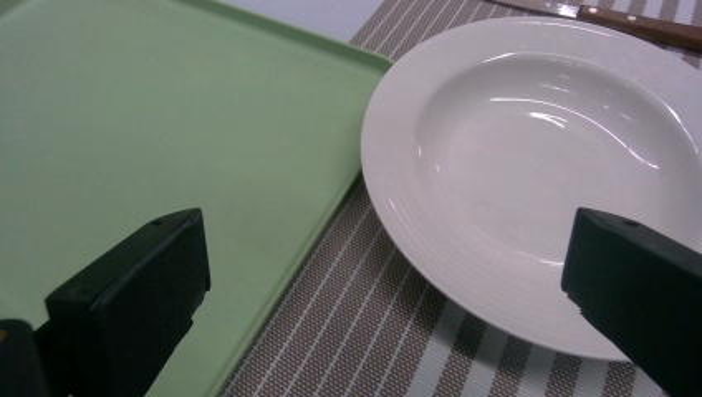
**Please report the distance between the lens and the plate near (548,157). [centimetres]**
It's about 22.3 centimetres away.

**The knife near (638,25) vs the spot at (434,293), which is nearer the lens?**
That would be the spot at (434,293).

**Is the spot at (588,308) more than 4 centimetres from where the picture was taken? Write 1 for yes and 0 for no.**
1

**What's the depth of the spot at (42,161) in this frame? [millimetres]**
Approximately 247 millimetres.

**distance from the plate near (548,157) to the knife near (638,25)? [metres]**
Somewhere around 0.149 metres.

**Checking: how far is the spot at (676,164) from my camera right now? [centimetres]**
Depth: 20.4 centimetres.

